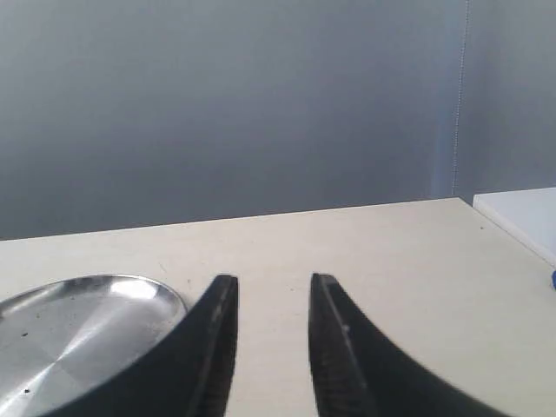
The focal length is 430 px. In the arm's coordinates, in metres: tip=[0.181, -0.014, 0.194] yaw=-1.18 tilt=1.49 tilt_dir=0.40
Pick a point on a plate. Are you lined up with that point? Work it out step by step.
Plate: at (69, 334)
Spot straight below the gripper: below the picture
Gap right in the picture ≈ -0.232 m
Gap up in the picture ≈ 0.255 m
Picture right, in the arm's axes = (cos(yaw), sin(yaw)) = (cos(-1.18), sin(-1.18)) = (0.381, -0.925)
Picture up, in the arm's axes = (-sin(yaw), cos(yaw)) = (0.925, 0.381)
Move = gap right × picture right + gap up × picture up = -0.232 × (0.381, -0.925) + 0.255 × (0.925, 0.381) = (0.147, 0.312) m
Target = tip + move = (0.181, -0.014) + (0.147, 0.312) = (0.328, 0.298) m
Length of the move = √(0.147² + 0.312²) = 0.345 m
Lined up (within 0.02 m)? 0.345 ≥ 0.02, so no
